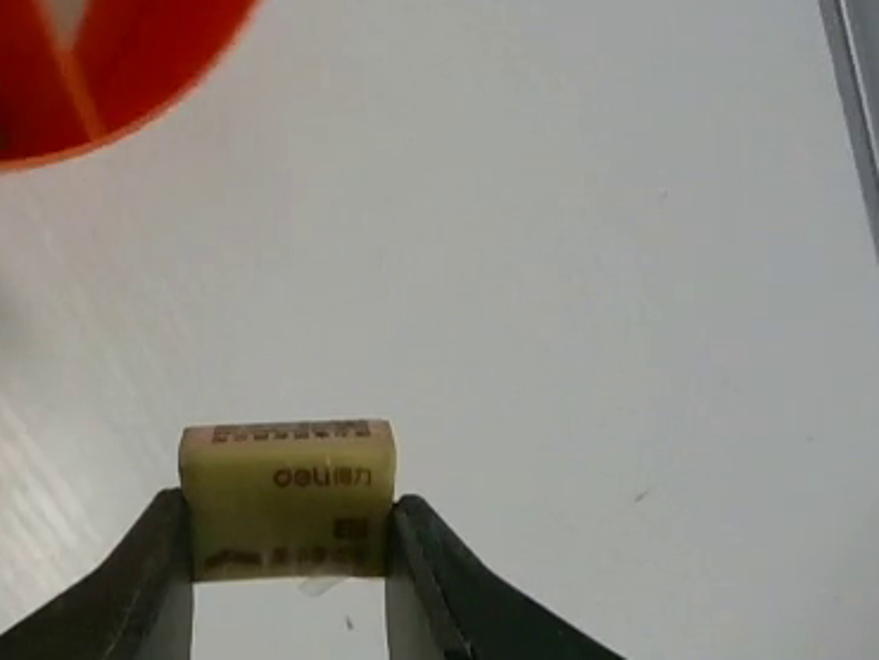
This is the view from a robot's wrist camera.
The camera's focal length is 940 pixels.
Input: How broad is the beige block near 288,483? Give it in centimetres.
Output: 3.1 cm
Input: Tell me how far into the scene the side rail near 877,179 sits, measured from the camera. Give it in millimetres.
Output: 495 mm
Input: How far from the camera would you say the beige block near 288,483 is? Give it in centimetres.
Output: 13.8 cm
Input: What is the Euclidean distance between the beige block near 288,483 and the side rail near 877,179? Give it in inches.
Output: 19.1 in
